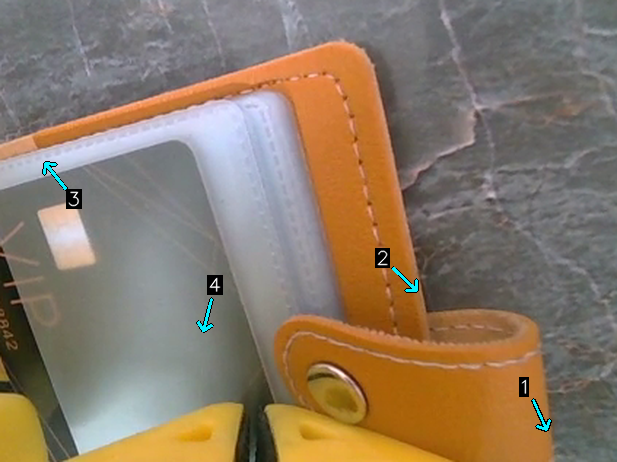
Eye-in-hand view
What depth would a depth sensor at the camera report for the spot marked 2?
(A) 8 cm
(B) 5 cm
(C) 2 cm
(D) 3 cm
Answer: (A)
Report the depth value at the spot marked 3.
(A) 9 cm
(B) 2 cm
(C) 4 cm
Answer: (A)
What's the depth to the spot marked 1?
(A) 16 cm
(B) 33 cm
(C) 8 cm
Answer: (C)
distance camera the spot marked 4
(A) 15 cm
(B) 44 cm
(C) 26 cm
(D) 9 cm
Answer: (D)
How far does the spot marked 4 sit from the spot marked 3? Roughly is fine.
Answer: 4 cm.
